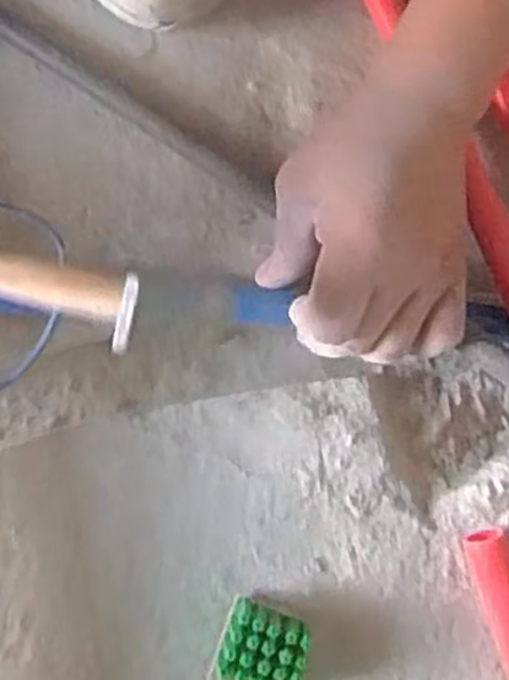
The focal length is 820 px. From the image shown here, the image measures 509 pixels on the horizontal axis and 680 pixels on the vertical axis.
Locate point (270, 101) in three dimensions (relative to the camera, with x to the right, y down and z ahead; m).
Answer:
(0.009, -0.138, 0.460)

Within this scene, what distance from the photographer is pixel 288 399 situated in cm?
44.8

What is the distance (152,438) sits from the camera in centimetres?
45.1

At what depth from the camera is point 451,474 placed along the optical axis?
0.455 metres

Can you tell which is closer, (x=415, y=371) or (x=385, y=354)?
(x=385, y=354)

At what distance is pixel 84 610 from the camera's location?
443mm

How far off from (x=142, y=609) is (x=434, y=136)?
0.892 feet

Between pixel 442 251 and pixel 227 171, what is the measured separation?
0.435 ft

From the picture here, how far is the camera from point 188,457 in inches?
17.66

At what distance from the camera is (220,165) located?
45.3cm

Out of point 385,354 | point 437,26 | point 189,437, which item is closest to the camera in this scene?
point 437,26

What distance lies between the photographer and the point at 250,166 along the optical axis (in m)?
0.454

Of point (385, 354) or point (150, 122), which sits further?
point (150, 122)

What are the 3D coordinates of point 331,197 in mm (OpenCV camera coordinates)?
(35, -66, 370)

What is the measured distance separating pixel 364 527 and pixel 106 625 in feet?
0.446

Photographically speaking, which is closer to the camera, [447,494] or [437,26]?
[437,26]

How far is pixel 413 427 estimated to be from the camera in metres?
0.462

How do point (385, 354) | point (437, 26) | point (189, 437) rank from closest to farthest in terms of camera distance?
1. point (437, 26)
2. point (385, 354)
3. point (189, 437)

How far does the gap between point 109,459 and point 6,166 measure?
172 millimetres

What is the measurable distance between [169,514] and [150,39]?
0.262 m

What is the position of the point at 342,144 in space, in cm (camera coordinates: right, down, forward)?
(4.2, -9.2, 37.6)

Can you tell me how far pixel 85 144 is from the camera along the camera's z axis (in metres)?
0.460

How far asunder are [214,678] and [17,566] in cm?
11.1
